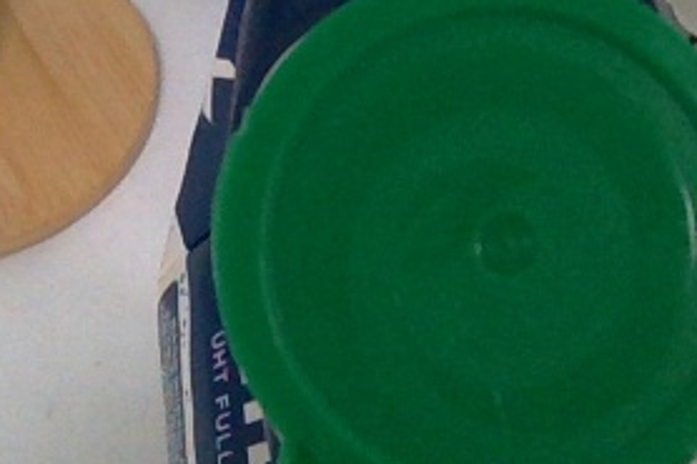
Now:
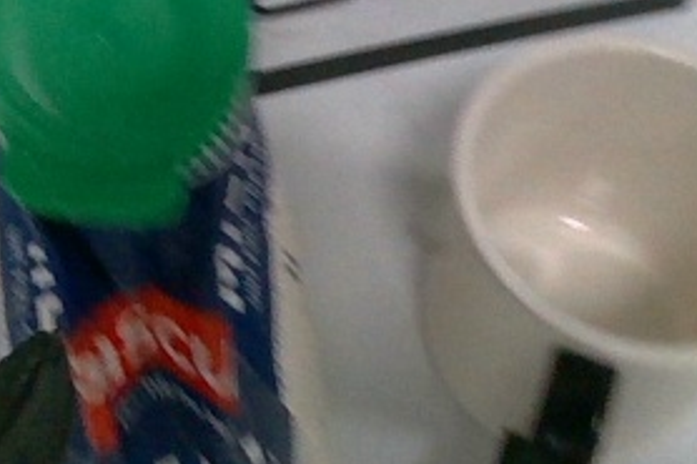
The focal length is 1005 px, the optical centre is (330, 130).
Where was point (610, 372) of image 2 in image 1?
out of view
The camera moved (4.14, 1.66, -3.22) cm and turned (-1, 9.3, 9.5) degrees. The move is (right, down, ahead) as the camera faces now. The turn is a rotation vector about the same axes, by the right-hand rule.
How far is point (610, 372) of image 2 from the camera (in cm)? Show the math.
Match in image 1: out of view, so can't triangulate
Estimated depth ≈ 21.8 cm
